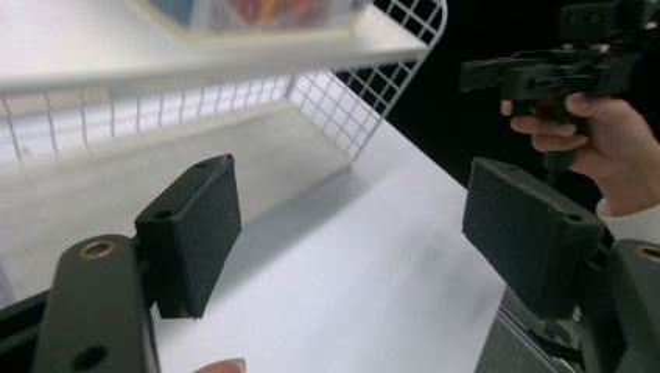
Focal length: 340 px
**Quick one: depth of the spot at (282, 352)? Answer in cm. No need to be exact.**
29

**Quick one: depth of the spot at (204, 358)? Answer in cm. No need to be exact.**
26

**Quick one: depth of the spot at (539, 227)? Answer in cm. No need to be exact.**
8

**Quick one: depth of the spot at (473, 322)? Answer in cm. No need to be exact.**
41

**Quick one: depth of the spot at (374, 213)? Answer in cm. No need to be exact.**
47

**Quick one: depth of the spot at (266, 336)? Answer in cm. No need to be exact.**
29

